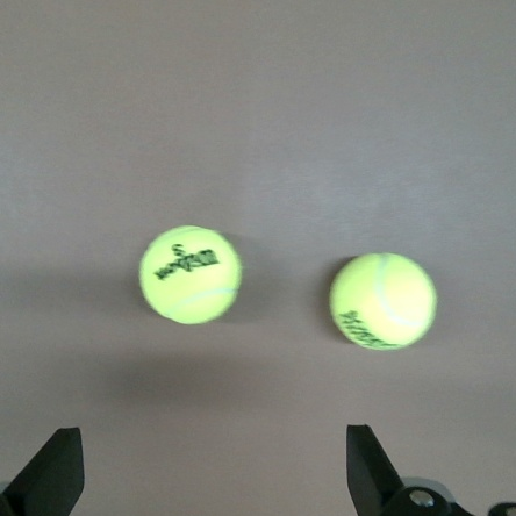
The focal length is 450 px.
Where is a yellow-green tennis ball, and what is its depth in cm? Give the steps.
Location: (382, 293)
Endpoints: (330, 301), (436, 301)
Apparent size = 436 - 330 = 106 px
True size ≈ 6.9 cm
Distance = focal length × true size / apparent size = 450 × 6.9 / 106 = 29.3 cm
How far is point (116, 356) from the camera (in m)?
0.354
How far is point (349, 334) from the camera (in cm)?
30.6
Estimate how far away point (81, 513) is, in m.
0.362
